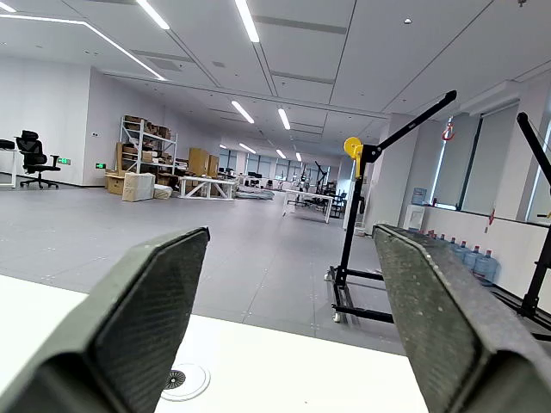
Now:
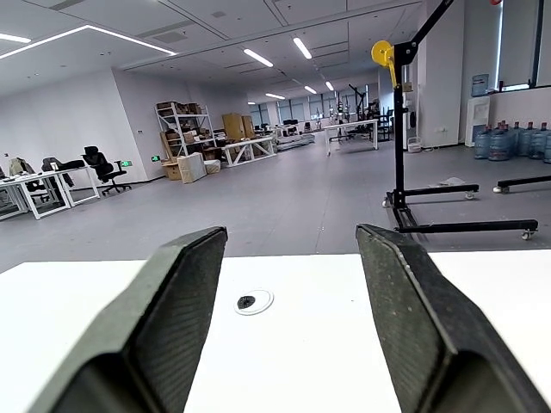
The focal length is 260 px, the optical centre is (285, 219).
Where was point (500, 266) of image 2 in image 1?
hidden
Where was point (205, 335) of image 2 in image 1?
on the gripper
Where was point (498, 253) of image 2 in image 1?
hidden
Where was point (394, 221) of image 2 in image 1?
[333, 297]
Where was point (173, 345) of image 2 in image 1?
on the gripper
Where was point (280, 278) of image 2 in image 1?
[224, 353]
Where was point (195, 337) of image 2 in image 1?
on the gripper
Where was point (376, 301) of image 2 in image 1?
on the gripper
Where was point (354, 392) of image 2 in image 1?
out of view
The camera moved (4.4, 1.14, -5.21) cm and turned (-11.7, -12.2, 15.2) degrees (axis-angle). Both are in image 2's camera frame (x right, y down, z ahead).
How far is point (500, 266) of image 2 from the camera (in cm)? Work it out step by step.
Same point in image 1: hidden, so can't triangulate
Depth by eye ≈ 37.1 cm
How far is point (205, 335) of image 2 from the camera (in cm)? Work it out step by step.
Same point in image 1: it moves with the camera, so can't triangulate
Depth by eye ≈ 8.1 cm
